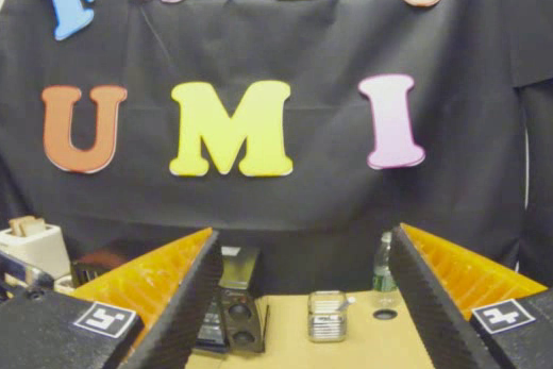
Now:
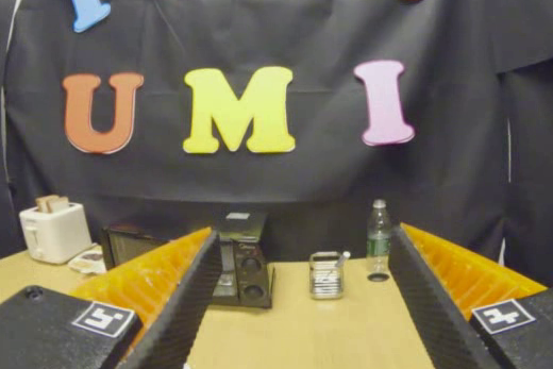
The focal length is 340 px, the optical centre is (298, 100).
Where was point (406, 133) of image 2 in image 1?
[416, 155]
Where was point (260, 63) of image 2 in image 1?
[254, 76]
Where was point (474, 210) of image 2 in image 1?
[489, 235]
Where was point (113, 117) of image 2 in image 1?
[94, 133]
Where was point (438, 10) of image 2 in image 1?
[451, 18]
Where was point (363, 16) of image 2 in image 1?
[368, 24]
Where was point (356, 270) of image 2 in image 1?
[361, 307]
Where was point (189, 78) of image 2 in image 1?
[177, 92]
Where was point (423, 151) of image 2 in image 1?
[434, 174]
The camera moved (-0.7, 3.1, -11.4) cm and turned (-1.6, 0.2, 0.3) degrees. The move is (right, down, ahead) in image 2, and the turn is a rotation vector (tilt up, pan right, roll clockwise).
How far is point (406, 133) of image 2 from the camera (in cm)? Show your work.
Match in image 1: (416, 155)
Lens distortion: too large to triangulate
Depth by eye ≈ 106.7 cm
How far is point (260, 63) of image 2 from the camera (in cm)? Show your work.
Match in image 1: (254, 76)
Lens distortion: too large to triangulate
Depth by eye ≈ 111.4 cm
